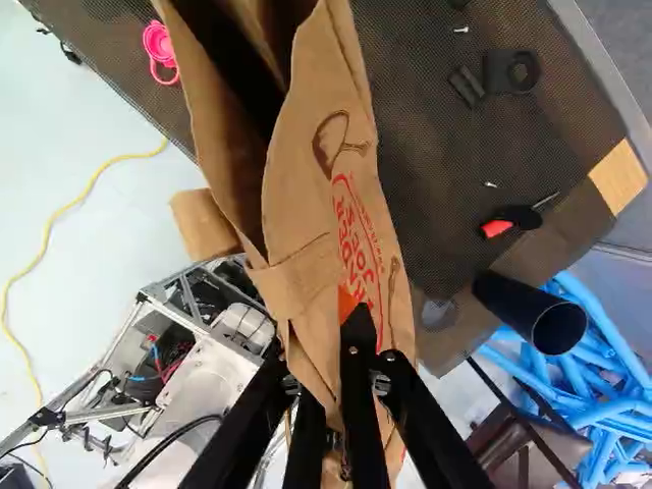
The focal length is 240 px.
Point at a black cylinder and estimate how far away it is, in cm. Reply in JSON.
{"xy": [531, 311], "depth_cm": 36.4}
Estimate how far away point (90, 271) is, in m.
1.116
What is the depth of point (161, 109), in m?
0.408
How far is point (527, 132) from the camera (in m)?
0.441
